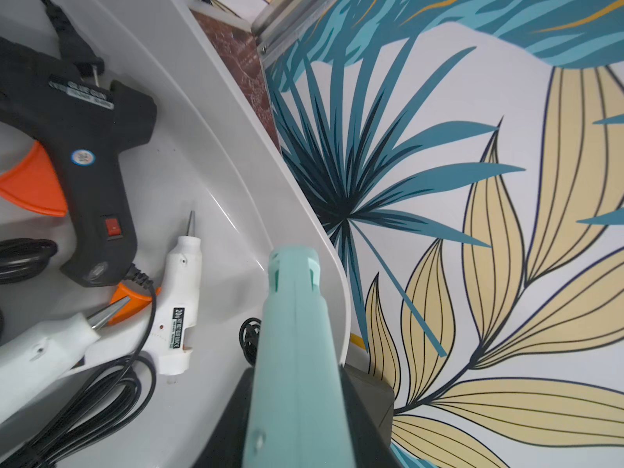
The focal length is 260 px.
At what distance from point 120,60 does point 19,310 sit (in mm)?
180

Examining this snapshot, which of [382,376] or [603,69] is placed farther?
[382,376]

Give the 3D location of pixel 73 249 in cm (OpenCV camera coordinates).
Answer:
(-17.0, 1.0, 17.5)

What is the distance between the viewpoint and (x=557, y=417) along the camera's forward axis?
0.27m

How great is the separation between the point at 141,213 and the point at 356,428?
0.721 ft

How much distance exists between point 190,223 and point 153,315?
80 mm

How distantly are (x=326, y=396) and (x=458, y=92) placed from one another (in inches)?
11.86

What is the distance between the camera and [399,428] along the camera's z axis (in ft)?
1.30

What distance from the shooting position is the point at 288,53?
391 millimetres

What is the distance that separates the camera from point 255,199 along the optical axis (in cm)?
24.9

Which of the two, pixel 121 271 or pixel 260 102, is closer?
pixel 121 271

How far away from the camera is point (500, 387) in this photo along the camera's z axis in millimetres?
300

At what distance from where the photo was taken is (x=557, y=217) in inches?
9.64

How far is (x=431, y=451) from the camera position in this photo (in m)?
0.37

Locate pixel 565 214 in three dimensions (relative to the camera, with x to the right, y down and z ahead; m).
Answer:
(0.215, -0.016, 0.241)

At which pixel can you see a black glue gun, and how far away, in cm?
(59, 122), 15.2 cm

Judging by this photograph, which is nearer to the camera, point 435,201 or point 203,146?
point 203,146

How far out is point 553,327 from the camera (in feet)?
0.86
